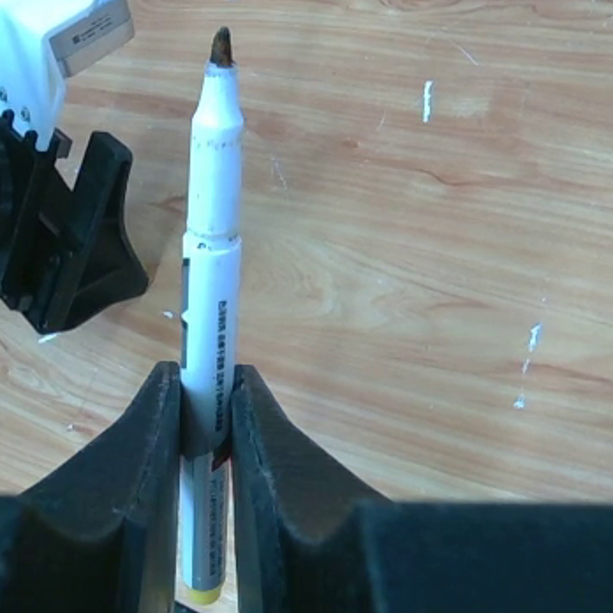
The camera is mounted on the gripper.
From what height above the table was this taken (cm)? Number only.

34.2

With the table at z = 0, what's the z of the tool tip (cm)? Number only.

20.7

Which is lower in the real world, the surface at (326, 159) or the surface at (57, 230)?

surface at (326, 159)

